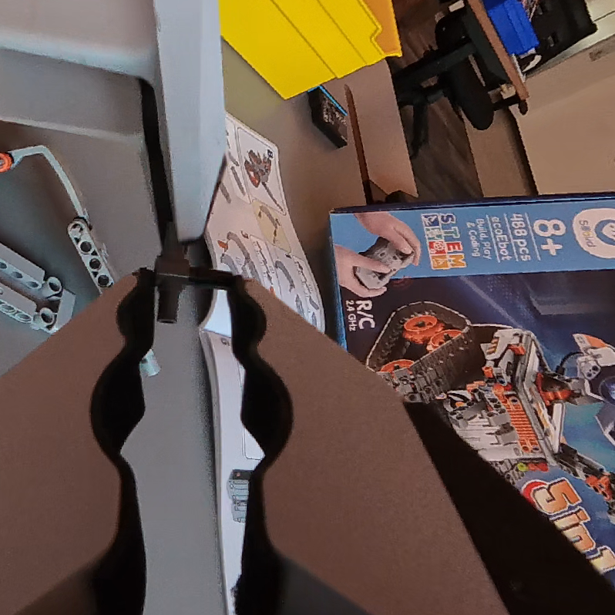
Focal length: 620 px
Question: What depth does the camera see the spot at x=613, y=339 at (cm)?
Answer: 44.8 centimetres, roughly.

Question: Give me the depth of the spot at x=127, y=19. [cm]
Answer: That's 13.9 centimetres.

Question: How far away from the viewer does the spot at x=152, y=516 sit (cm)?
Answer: Approximately 27.2 centimetres.

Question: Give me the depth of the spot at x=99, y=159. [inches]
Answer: Around 12.5 inches.

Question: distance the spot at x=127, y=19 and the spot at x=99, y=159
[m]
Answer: approx 0.191 metres

